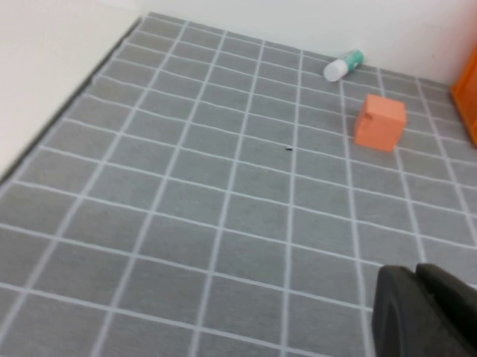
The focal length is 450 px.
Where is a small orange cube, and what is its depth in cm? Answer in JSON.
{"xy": [380, 124], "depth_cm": 41.9}
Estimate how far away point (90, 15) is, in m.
0.57
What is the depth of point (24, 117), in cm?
38.4
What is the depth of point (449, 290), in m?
0.10
